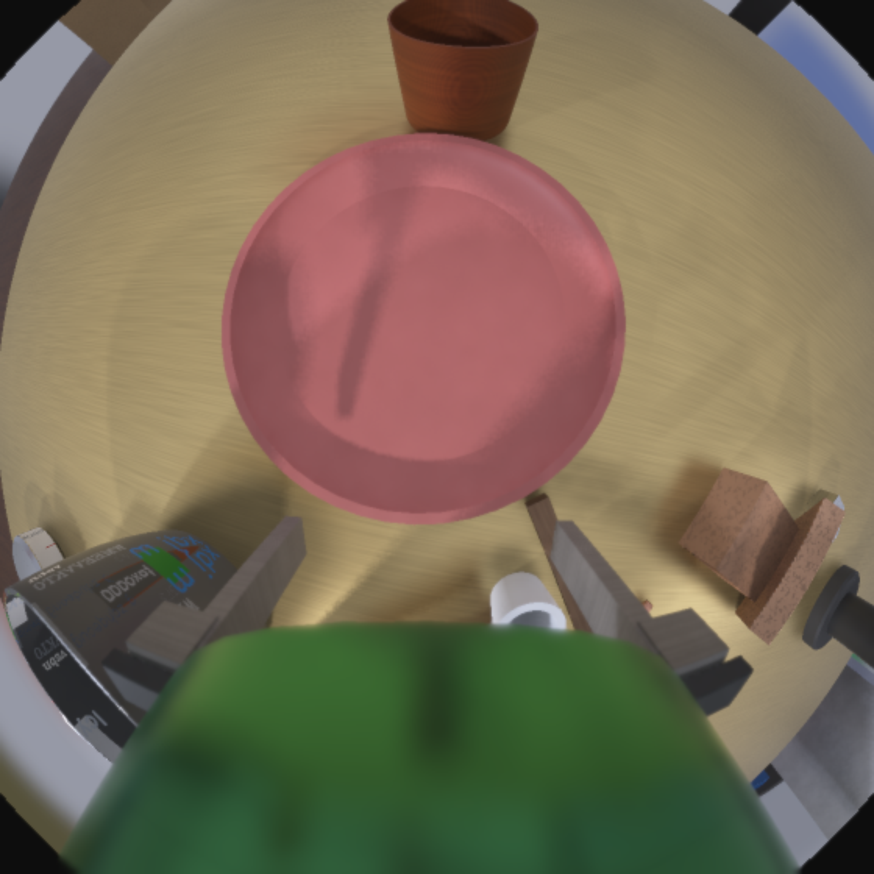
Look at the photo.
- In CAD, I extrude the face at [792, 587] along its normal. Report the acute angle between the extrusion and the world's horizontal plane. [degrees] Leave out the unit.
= 38
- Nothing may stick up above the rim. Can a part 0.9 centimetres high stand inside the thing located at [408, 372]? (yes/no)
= yes
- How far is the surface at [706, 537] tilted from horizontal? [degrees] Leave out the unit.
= 90
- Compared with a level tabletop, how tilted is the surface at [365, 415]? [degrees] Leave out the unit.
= 0
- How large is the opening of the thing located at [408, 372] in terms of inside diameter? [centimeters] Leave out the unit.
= 15.9
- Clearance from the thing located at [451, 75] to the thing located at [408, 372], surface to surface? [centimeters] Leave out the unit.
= 0.7
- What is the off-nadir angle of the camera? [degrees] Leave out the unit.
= 7
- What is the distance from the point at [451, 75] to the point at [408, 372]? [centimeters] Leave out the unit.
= 12.4
